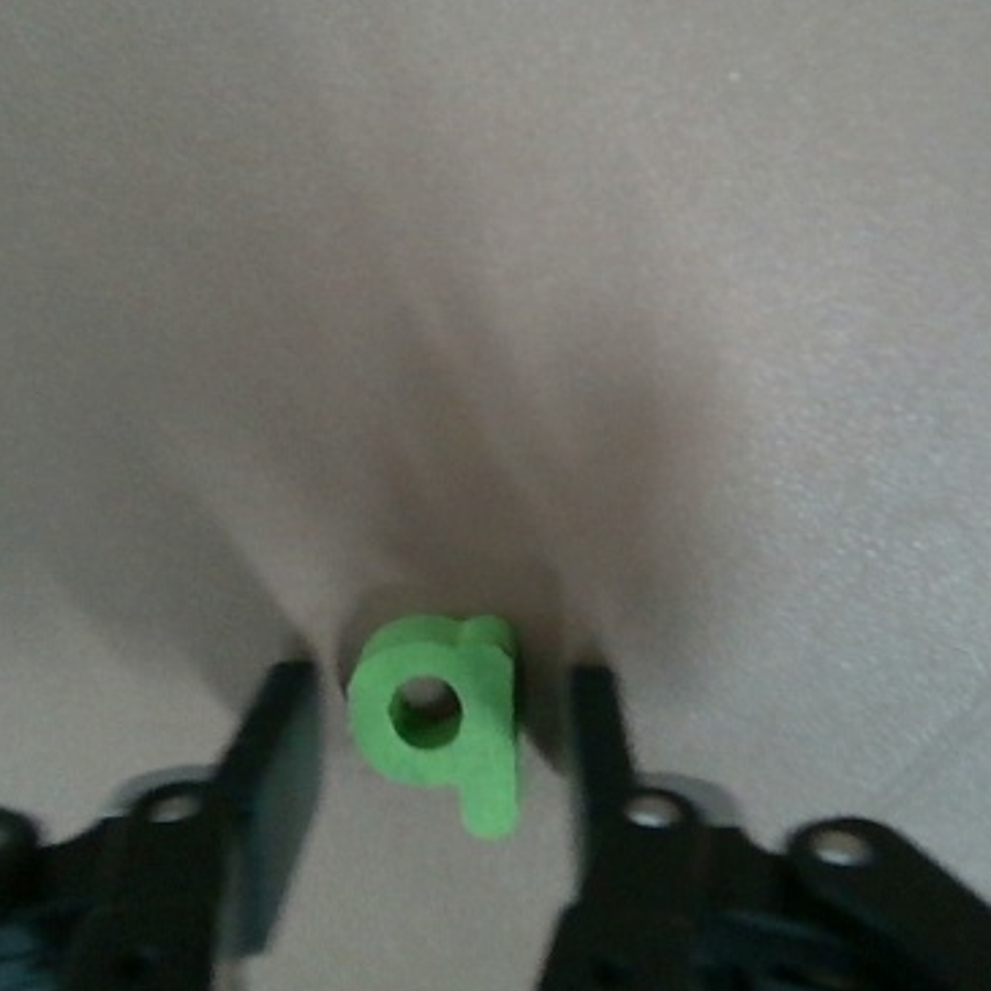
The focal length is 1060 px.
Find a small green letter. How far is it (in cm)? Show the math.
Pixel: (434, 679)
Endpoints: (352, 726), (515, 726)
Span in the image = 515 - 352 = 163 px
Physical span ≈ 2.3 cm
Depth = focal length * physical span / span in the image = 1060 * 2.3 / 163 = 15.0 cm
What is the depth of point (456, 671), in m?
0.15
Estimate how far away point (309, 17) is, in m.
0.13
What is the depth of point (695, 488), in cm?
14.5
